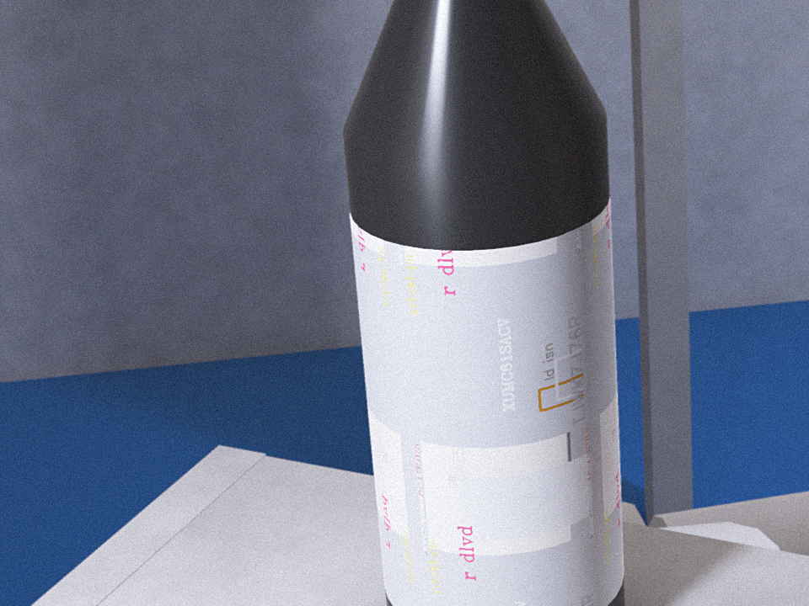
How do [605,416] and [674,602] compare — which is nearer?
[605,416]

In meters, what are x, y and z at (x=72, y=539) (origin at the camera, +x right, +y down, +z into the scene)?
(-0.563, 0.403, 3.453)

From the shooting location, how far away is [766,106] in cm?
393.9

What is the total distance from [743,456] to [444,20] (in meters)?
3.141

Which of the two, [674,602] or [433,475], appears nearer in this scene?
[433,475]

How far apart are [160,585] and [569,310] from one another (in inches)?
6.62

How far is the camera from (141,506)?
354.2 centimetres

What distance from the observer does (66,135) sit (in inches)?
151.57

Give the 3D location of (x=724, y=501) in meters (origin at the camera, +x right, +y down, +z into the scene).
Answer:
(0.536, 0.333, 3.407)

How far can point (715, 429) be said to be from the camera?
143.29 inches

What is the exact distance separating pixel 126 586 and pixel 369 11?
10.721ft

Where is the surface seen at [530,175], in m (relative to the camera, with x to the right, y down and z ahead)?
(0.029, -0.030, 0.475)

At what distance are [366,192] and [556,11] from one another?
3.392m

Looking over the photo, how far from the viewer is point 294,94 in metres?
3.853

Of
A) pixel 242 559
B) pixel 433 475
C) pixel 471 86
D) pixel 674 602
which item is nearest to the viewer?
pixel 471 86

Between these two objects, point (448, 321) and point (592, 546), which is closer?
point (448, 321)

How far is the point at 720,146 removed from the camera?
13.006ft

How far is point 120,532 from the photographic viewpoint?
620mm

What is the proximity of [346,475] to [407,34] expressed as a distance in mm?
203

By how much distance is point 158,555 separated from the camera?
60.7cm

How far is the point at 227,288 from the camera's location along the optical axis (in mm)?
4002

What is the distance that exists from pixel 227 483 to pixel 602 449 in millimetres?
166

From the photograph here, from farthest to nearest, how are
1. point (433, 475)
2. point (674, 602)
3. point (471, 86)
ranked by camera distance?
point (674, 602) > point (433, 475) > point (471, 86)
